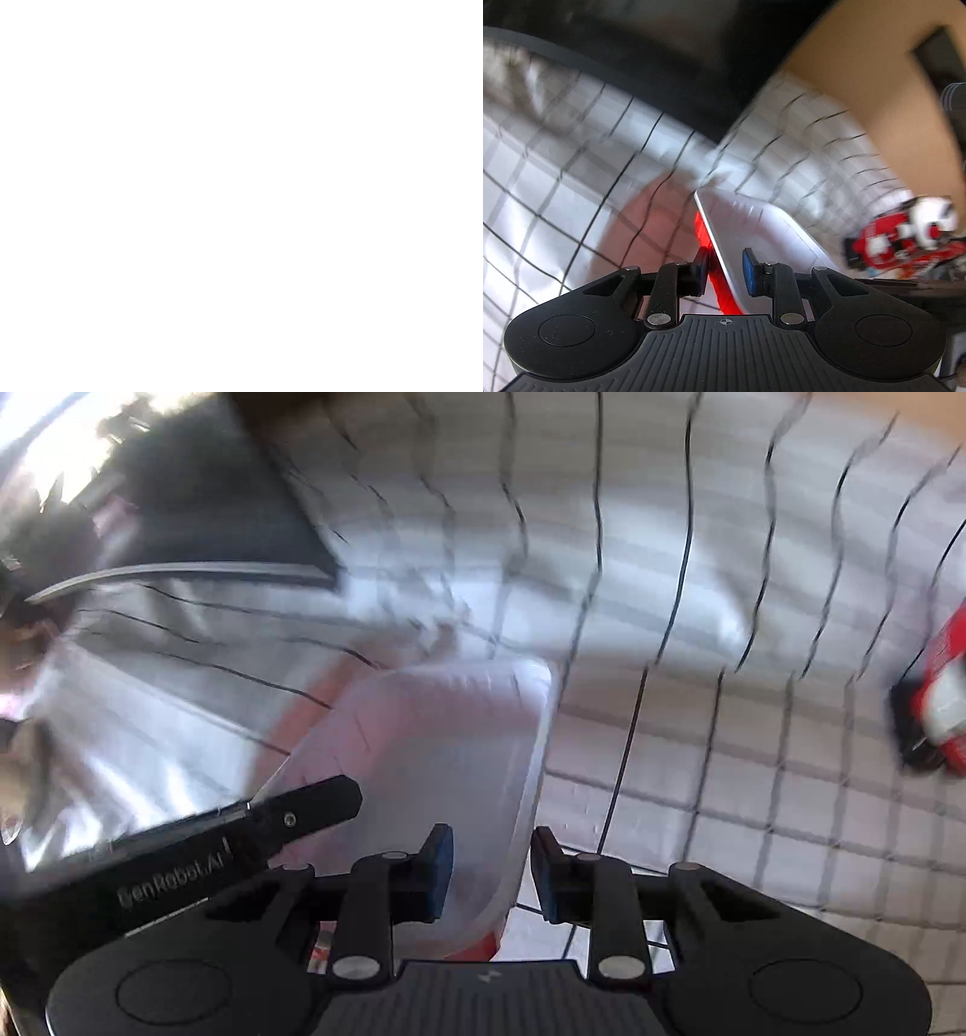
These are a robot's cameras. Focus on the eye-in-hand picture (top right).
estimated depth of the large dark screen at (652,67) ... 0.166 meters
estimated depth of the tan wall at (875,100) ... 0.245 meters
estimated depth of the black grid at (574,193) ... 0.152 meters
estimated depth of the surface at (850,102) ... 0.261 meters
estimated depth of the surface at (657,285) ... 0.078 meters
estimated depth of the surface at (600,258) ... 0.152 meters
